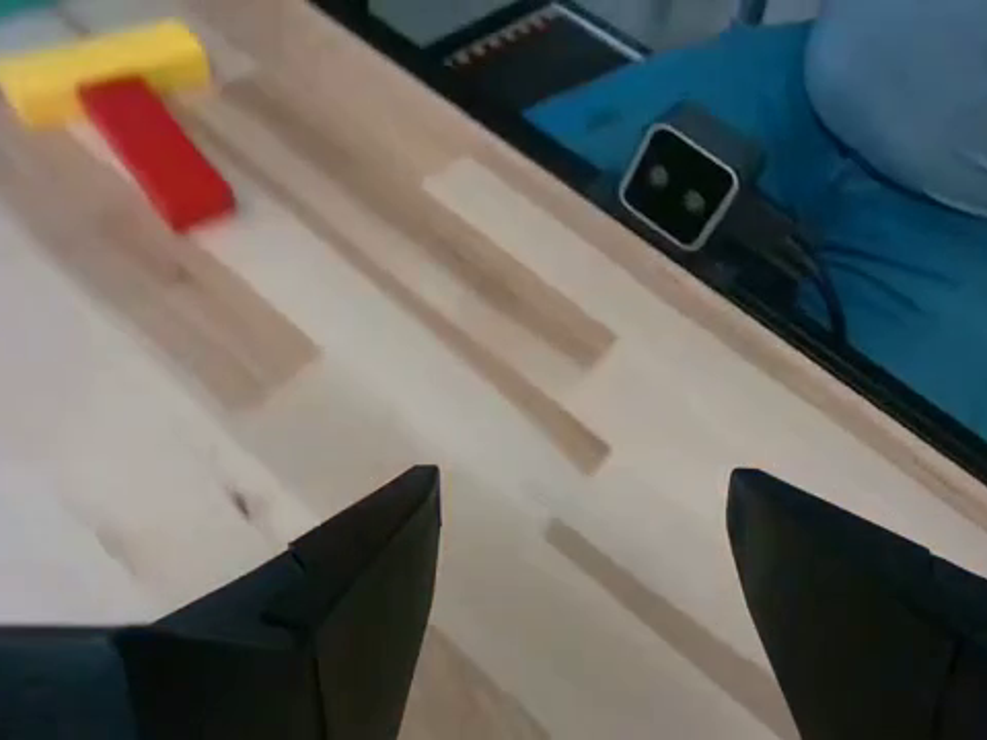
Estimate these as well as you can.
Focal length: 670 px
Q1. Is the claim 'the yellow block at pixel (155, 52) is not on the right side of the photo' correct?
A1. yes

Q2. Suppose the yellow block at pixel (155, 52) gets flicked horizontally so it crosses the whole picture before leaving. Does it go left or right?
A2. right

